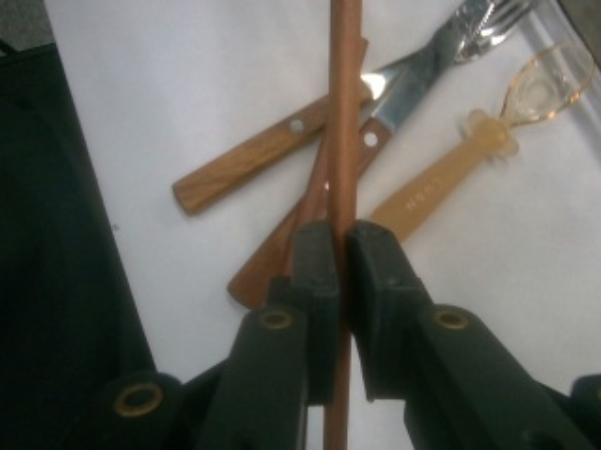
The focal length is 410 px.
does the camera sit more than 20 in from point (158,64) no
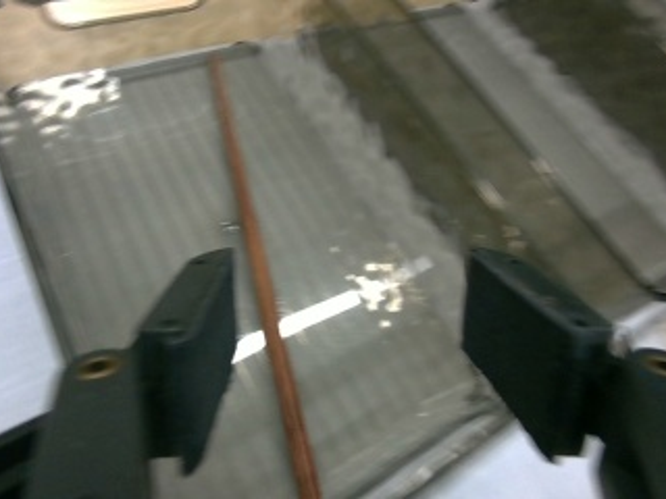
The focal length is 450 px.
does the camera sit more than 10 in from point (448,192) no
